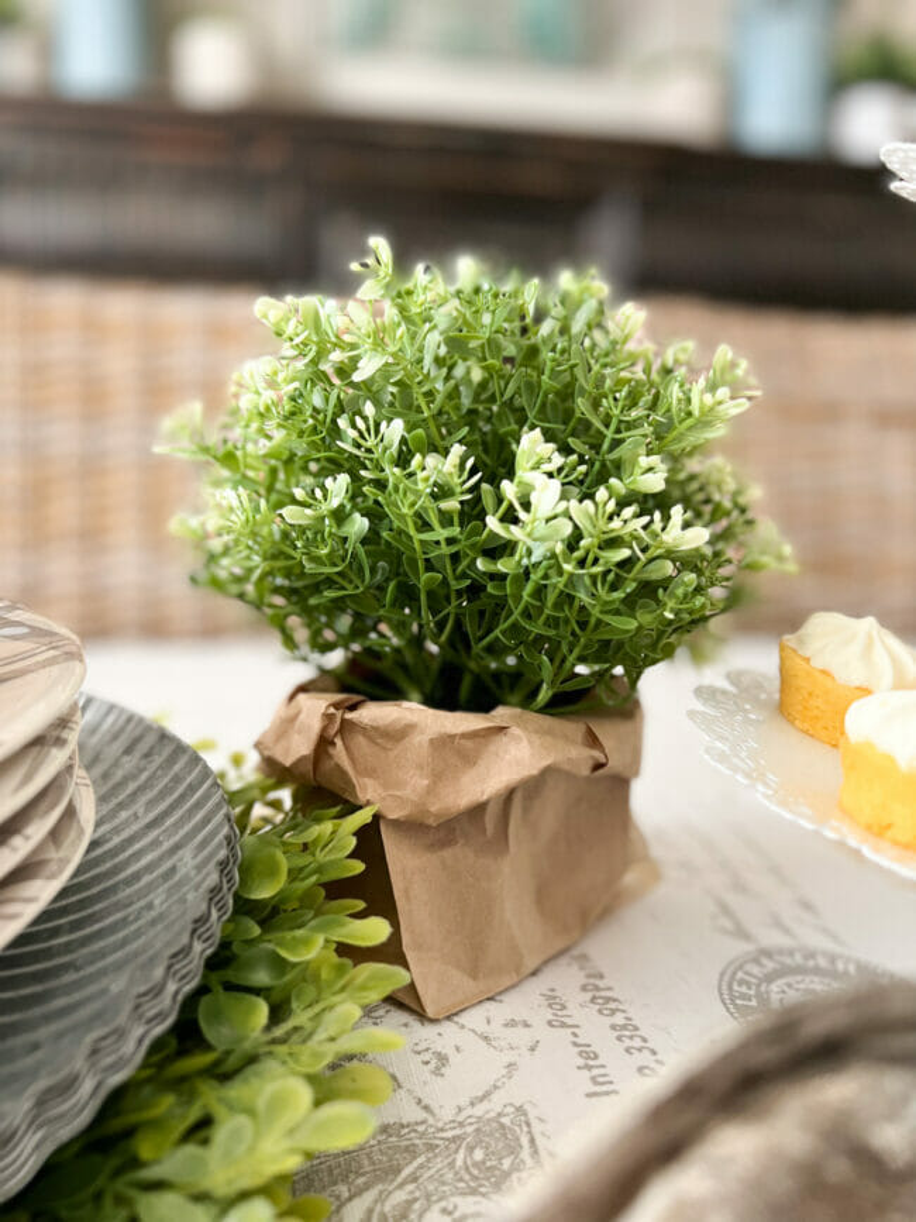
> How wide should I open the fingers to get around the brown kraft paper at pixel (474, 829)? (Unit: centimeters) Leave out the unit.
11.5
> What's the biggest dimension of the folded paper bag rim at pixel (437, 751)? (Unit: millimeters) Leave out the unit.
110
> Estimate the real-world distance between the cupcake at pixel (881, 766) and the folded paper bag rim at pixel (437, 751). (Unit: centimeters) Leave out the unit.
12.4
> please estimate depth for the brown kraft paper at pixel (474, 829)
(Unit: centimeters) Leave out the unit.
51.3
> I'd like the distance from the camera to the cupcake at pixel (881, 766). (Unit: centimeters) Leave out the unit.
46.0
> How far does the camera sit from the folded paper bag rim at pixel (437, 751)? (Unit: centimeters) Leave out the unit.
49.7
